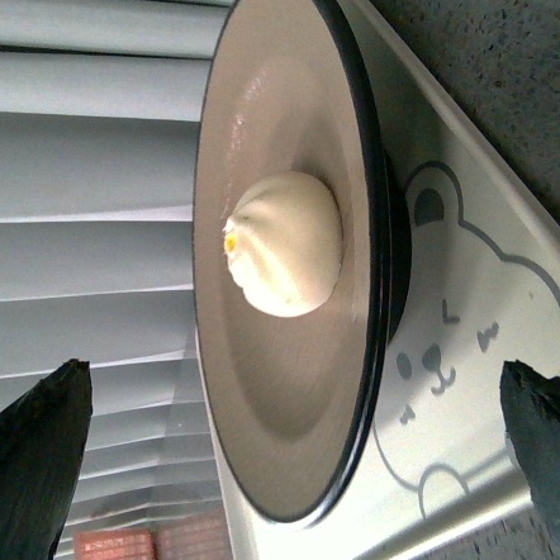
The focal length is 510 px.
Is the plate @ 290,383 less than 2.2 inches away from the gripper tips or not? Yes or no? No.
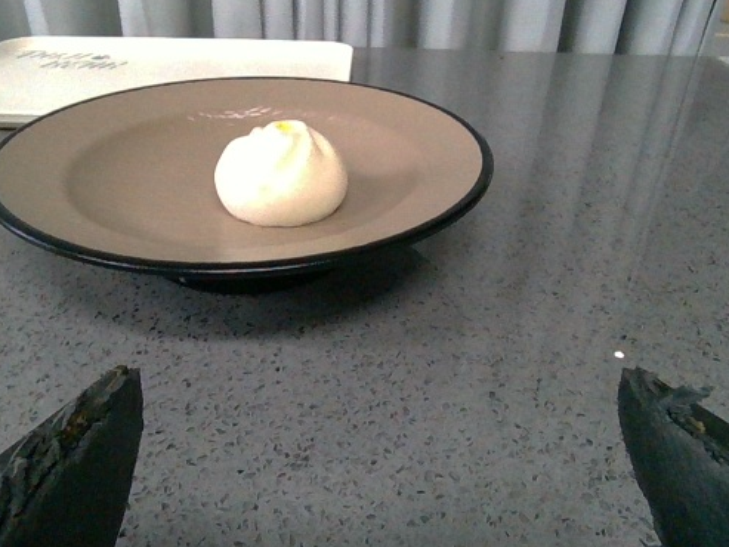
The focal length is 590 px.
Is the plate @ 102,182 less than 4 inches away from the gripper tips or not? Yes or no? No.
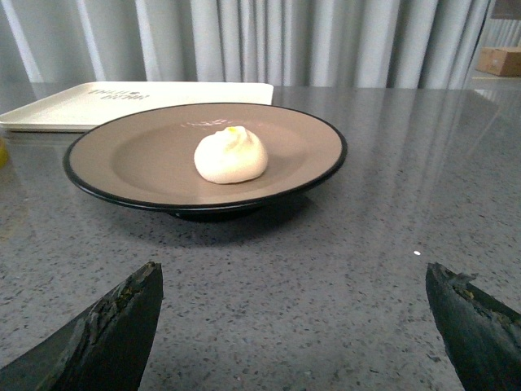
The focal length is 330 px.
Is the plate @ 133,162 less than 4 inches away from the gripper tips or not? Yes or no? No.
